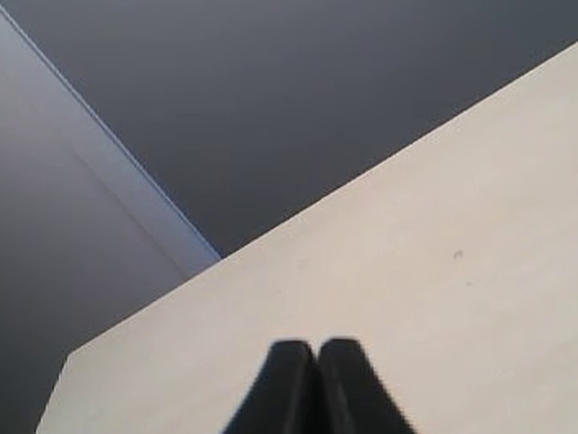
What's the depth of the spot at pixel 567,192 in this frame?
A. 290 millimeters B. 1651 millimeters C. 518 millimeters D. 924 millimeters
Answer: C. 518 millimeters
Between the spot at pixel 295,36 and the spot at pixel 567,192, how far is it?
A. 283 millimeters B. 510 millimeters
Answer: B. 510 millimeters
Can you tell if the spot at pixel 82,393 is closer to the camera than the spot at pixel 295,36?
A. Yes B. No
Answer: A. Yes
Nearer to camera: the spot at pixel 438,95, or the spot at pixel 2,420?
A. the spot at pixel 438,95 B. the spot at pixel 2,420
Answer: A. the spot at pixel 438,95
